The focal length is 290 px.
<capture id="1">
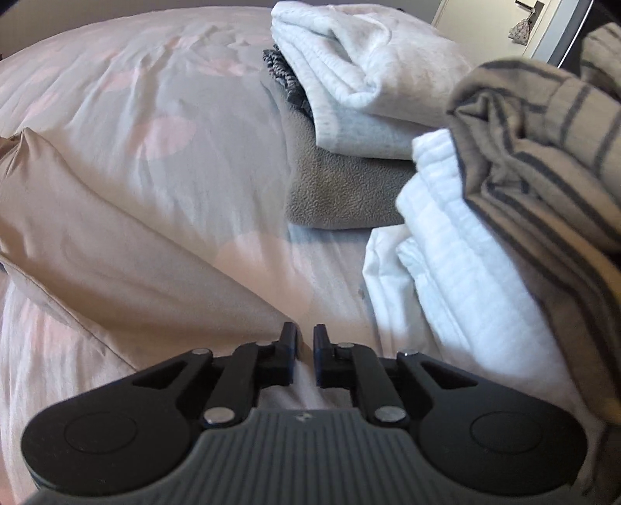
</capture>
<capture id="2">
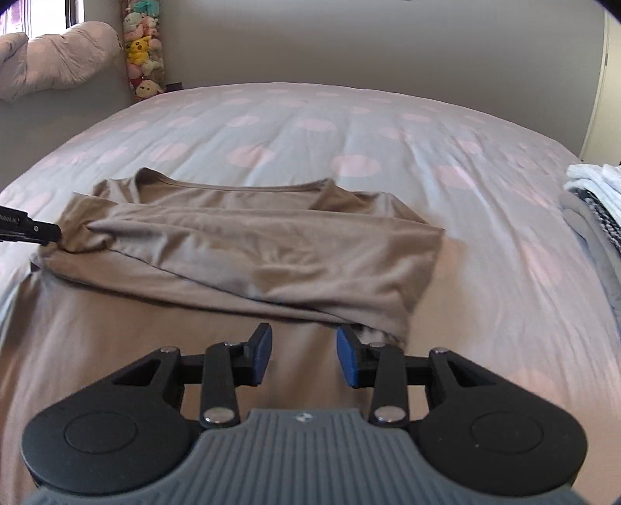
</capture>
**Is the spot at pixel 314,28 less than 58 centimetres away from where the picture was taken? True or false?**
false

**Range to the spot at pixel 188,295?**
21.4 centimetres

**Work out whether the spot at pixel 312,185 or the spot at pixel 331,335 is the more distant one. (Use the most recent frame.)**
the spot at pixel 312,185

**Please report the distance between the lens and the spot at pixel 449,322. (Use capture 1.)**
11.6 centimetres

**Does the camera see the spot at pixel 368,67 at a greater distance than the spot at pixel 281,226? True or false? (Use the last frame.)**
true

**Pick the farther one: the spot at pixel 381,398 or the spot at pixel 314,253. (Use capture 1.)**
the spot at pixel 314,253

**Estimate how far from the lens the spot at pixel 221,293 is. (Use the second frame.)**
21.8 centimetres

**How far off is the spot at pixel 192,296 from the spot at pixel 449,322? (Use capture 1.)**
14.6 centimetres

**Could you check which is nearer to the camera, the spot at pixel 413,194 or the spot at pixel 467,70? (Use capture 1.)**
the spot at pixel 413,194

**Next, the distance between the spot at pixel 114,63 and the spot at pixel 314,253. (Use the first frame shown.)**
48.6 centimetres

